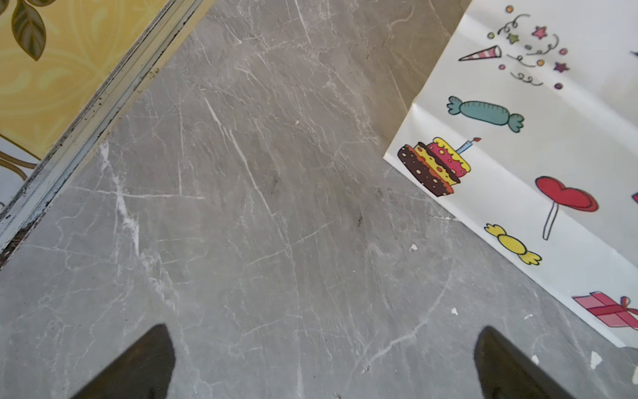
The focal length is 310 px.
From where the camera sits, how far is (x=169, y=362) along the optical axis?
102 millimetres

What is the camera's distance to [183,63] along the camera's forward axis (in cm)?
29.2

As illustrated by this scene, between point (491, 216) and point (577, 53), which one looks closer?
point (577, 53)

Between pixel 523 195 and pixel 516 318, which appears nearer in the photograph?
pixel 523 195

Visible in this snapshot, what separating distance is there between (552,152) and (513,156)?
0.064ft

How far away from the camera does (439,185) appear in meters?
0.23

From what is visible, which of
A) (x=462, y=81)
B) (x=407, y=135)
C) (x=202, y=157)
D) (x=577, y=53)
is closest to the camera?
(x=577, y=53)

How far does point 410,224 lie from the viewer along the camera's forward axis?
25.3cm

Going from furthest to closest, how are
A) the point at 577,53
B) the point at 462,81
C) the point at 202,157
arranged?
the point at 202,157, the point at 462,81, the point at 577,53

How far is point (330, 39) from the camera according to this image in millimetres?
296

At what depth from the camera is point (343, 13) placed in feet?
1.00

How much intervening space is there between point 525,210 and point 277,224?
173 mm

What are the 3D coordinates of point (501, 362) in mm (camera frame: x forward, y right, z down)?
(86, 48, 40)

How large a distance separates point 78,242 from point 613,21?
0.34m

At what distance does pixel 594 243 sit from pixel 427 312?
11.1 centimetres

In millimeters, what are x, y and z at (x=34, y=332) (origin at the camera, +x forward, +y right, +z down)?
(237, -212, 92)

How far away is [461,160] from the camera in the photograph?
19.9 centimetres

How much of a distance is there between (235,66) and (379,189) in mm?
177

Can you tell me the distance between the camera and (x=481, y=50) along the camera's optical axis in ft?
0.44

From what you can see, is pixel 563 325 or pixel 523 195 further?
pixel 563 325

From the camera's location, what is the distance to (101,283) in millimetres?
245

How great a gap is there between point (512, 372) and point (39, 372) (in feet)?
0.98

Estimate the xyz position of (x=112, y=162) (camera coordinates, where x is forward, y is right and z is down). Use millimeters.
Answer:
(269, -183, -31)
